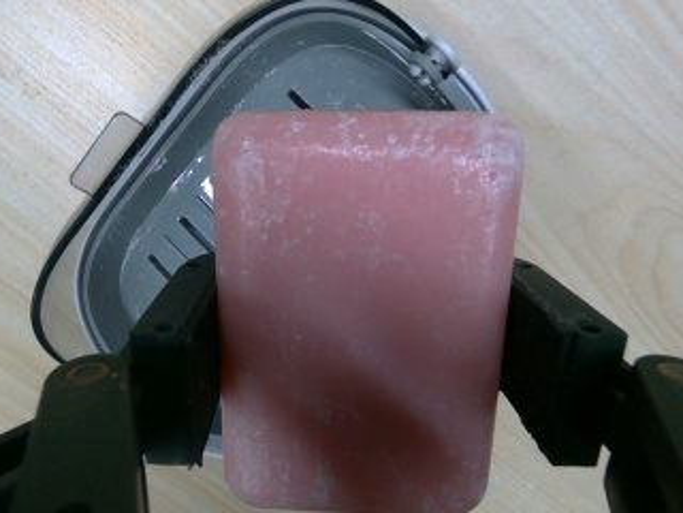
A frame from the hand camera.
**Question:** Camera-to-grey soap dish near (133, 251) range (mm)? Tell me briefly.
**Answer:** Roughly 140 mm.

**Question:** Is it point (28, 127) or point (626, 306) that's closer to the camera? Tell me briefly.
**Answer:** Point (28, 127), it seems.

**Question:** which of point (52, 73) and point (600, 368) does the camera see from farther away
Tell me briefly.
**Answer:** Point (52, 73) lies farther out.

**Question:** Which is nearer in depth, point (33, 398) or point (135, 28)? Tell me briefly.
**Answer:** Point (135, 28) is in front.

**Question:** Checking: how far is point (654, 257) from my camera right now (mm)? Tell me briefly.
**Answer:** Around 179 mm.

